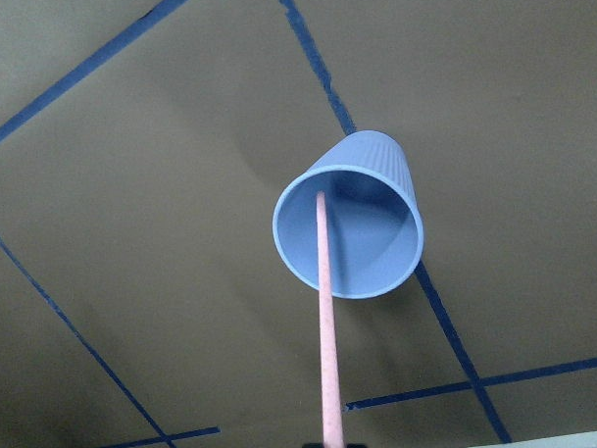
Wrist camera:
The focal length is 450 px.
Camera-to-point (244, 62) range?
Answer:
32.4 centimetres
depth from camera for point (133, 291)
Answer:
46.6 centimetres
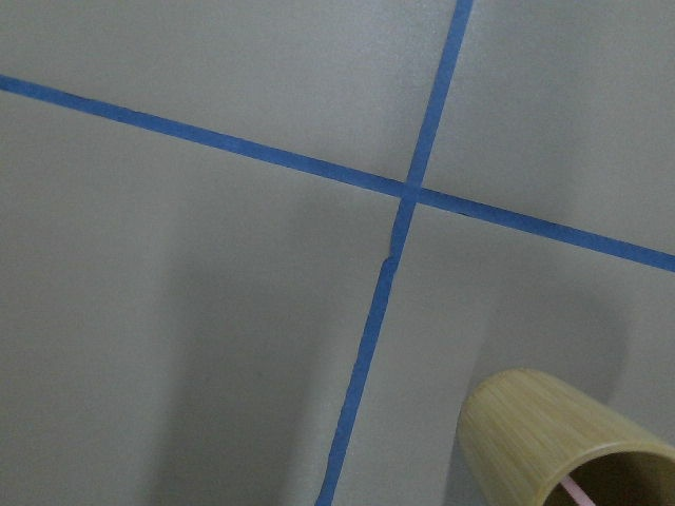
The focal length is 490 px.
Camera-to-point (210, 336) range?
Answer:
31.1 centimetres
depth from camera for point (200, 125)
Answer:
31.3 centimetres
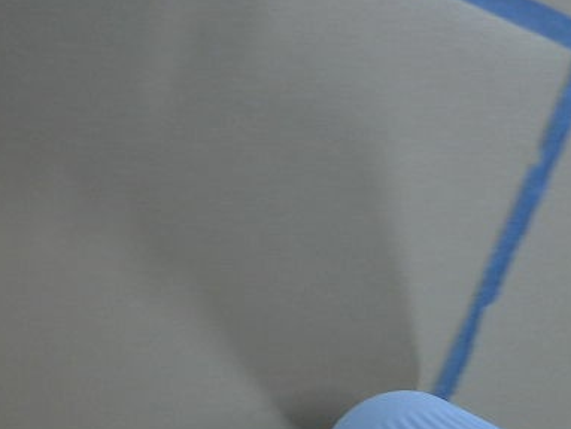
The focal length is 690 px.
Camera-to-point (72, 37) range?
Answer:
22.7 centimetres
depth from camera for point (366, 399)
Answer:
25.8 centimetres
